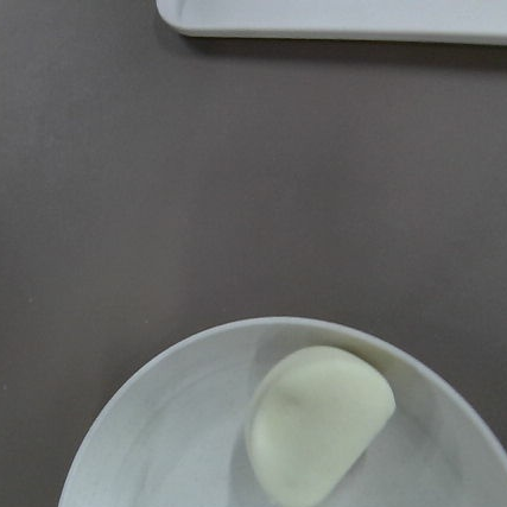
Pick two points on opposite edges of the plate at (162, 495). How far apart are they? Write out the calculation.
True size ≈ 17.3 cm
Opposite edges: (82, 443), (498, 443)
Size in pixels = 498 − 82 = 416 px
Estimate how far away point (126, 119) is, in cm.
34.2
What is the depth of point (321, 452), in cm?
24.1
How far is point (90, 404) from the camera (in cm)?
29.2
